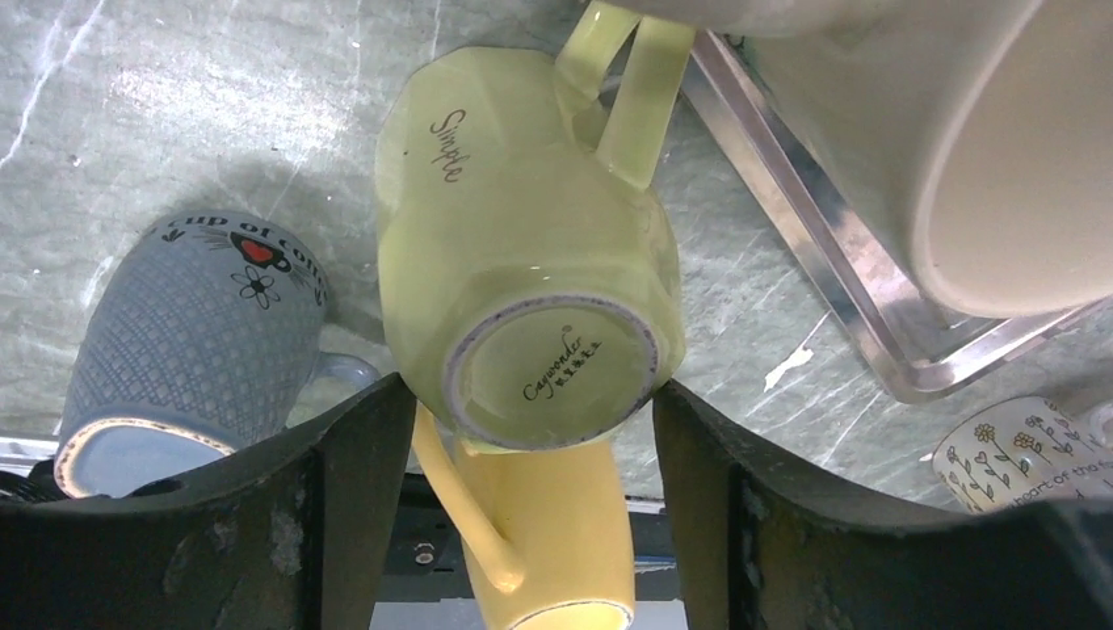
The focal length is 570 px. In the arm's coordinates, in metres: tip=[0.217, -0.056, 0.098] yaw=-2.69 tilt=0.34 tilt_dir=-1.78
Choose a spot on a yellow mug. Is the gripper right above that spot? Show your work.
Yellow mug: pixel (534, 504)
Spot straight below the gripper: (531, 385)
Gap right in the picture ≈ 0.005 m
Gap up in the picture ≈ -0.097 m
Picture right, in the arm's axes = (cos(yaw), sin(yaw)) = (cos(-2.69), sin(-2.69)) = (-0.900, -0.436)
Picture up, in the arm's axes = (-sin(yaw), cos(yaw)) = (0.436, -0.900)
Move = gap right × picture right + gap up × picture up = 0.005 × (-0.900, -0.436) + (-0.097) × (0.436, -0.900) = (-0.047, 0.085) m
Goal = tip + move = (0.217, -0.056) + (-0.047, 0.085) = (0.170, 0.029) m
Distance to move = √((-0.047)² + 0.085²) = 0.097 m
Lined up (within 0.02 m)? 0.097 ≥ 0.02, so no
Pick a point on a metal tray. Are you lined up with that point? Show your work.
Metal tray: pixel (929, 348)
Spot straight below the gripper: (531, 385)
Gap right in the picture ≈ 0.242 m
Gap up in the picture ≈ -0.097 m (measured parallel to the ground, though from here the point appears above the landing spot)
Picture right, in the arm's axes = (cos(yaw), sin(yaw)) = (cos(-2.69), sin(-2.69)) = (-0.900, -0.436)
Picture up, in the arm's axes = (-sin(yaw), cos(yaw)) = (0.436, -0.900)
Move = gap right × picture right + gap up × picture up = 0.242 × (-0.900, -0.436) + (-0.097) × (0.436, -0.900) = (-0.260, -0.018) m
Goal = tip + move = (0.217, -0.056) + (-0.260, -0.018) = (-0.043, -0.074) m
Distance to move = √((-0.260)² + (-0.018)²) = 0.261 m
Lined up (within 0.02 m)? 0.261 ≥ 0.02, so no
